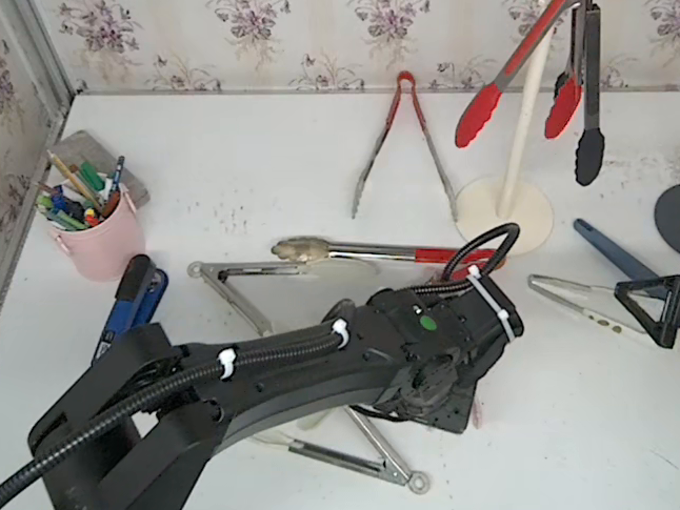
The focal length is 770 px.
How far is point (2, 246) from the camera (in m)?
1.101
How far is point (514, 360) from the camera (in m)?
0.946
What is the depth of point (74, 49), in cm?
120.1
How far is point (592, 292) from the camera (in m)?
0.993
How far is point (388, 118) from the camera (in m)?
1.194
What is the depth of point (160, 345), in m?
0.485
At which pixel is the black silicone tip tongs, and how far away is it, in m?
(591, 150), 0.877 m
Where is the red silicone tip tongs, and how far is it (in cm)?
(482, 103), 83.9 cm
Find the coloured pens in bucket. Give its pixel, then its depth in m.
(81, 196), 0.976 m
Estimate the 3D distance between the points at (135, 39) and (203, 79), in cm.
12.1
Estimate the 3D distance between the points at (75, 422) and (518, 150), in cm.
62.2
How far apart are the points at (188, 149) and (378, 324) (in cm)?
71.8
